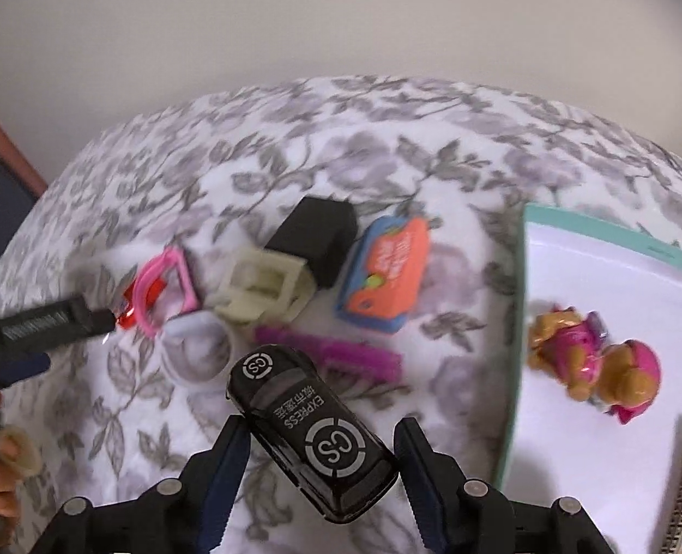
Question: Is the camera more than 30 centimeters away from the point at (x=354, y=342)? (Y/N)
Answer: N

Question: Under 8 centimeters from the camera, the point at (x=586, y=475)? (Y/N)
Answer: N

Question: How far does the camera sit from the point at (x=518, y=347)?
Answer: Estimated at 14.5 centimeters.

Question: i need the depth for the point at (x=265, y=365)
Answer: It's roughly 11.7 centimeters from the lens.

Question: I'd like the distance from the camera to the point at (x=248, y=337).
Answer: 18.3 centimeters.

